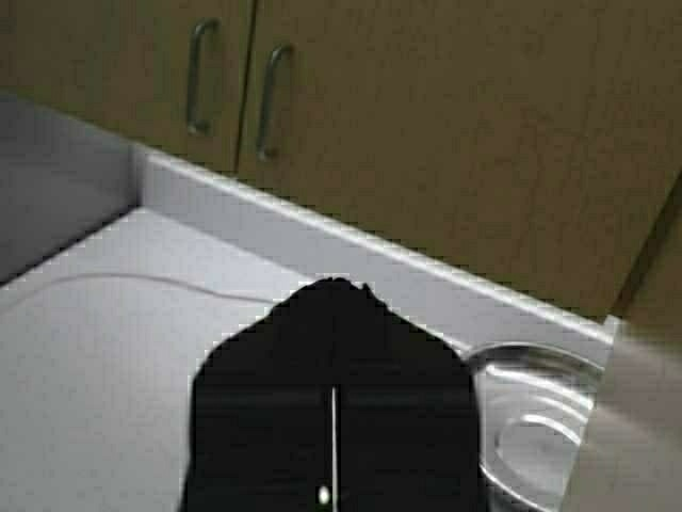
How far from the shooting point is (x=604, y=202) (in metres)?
0.479

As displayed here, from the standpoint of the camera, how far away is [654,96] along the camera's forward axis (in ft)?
1.437

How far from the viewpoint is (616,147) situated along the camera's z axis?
46.0 cm

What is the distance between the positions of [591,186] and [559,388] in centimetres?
47.5

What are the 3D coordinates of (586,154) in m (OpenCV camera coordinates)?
(0.162, -0.081, 0.470)

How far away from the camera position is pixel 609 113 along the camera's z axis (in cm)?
45.4

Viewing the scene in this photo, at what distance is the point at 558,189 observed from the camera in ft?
1.606

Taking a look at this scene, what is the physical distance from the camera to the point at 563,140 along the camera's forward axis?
47.4 cm

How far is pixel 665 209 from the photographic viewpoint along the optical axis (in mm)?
470

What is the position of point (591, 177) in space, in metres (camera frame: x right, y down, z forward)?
(0.167, -0.066, 0.475)

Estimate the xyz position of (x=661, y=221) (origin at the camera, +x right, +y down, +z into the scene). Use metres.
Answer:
(0.212, -0.037, 0.473)

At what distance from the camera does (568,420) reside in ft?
2.869

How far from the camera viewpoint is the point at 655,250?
47.8cm
